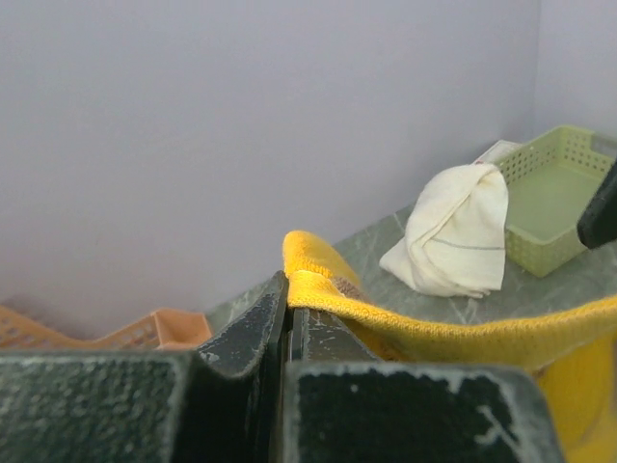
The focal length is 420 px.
Which object, the surface at (567, 226) or the surface at (86, 58), has more distance to the camera? surface at (567, 226)
Range to the surface at (554, 146)? I need it in inches. 31.2
Can you measure the surface at (367, 278) to the surface at (71, 96)? I need it in inches. 20.2
Let me know the depth of the surface at (8, 95). I need it in inches. 19.8
How far apart, point to point, are the surface at (567, 226) and the surface at (139, 291)? I need it in inches. 28.6
